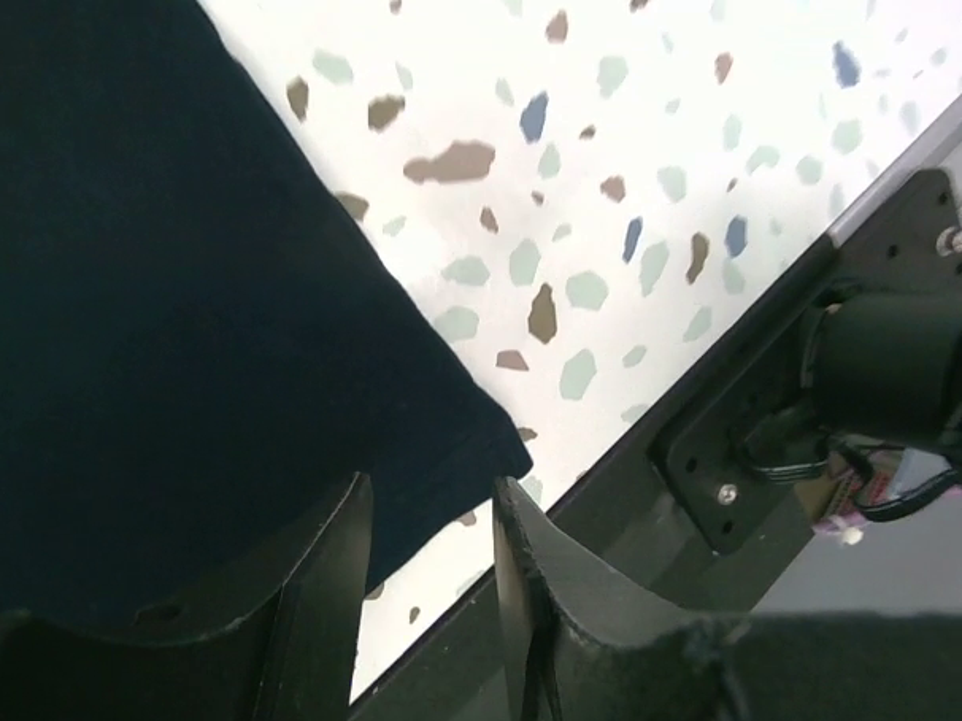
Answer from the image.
required lateral move for the navy cloth at (184, 345): Left
end effector to the navy cloth at (184, 345) axial: 4.1 cm
